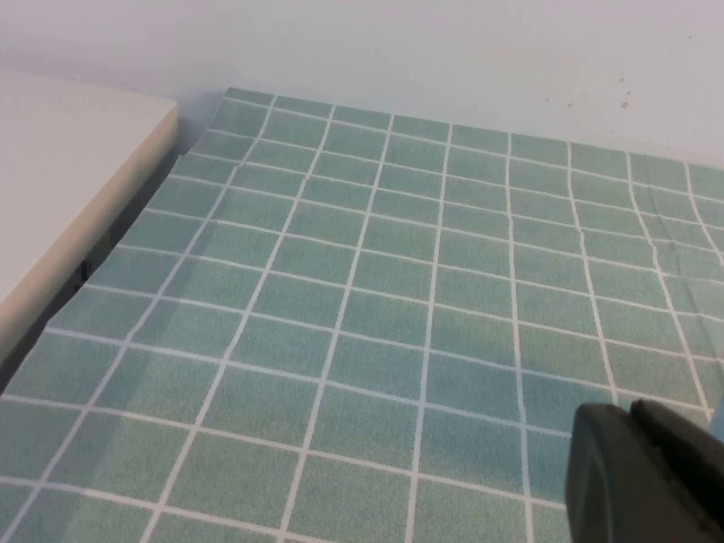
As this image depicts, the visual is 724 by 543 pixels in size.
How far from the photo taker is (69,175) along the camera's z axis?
44.6 centimetres

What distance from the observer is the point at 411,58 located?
542 millimetres

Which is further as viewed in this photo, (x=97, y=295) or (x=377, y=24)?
(x=377, y=24)

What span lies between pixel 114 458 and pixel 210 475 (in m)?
0.04

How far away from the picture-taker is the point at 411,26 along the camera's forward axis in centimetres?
52.7

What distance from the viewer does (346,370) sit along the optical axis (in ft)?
1.15

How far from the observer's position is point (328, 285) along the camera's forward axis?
404mm

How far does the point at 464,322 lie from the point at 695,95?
0.977 ft

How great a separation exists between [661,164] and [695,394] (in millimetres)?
266

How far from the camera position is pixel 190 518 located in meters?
0.28

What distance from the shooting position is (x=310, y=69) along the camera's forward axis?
1.828 feet

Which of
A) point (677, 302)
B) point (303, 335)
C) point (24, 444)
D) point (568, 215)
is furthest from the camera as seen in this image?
point (568, 215)

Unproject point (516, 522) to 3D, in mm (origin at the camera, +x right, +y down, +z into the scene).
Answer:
(64, 103, 291)

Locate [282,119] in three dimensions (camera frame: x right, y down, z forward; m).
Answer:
(-0.066, -0.128, 0.556)

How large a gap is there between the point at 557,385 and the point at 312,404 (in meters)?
0.13

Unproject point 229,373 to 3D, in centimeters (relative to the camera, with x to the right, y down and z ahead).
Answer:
(-6.7, 4.7, 34.0)

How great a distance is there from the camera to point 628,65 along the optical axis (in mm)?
528

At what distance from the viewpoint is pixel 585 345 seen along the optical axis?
0.39 meters

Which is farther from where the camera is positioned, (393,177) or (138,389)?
(393,177)

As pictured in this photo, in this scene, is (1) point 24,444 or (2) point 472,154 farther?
(2) point 472,154

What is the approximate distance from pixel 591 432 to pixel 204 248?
1.125 feet

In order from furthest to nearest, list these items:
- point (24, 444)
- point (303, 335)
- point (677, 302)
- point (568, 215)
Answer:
point (568, 215) → point (677, 302) → point (303, 335) → point (24, 444)

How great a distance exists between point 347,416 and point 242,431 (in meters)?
0.05
